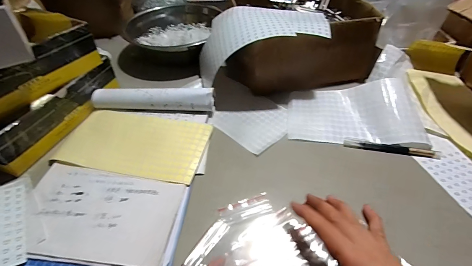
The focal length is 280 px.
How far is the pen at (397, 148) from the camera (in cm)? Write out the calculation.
Edges: (343, 142), (440, 155)
Actual size parallel to the image plane: about 15.5 cm
Size in the image = sqrt((440 - 343)^2 + (155 - 142)^2) = 98 px
Distance = focal length * actual size / size in the image = 280 * 15.5 / 98 = 44.3 cm
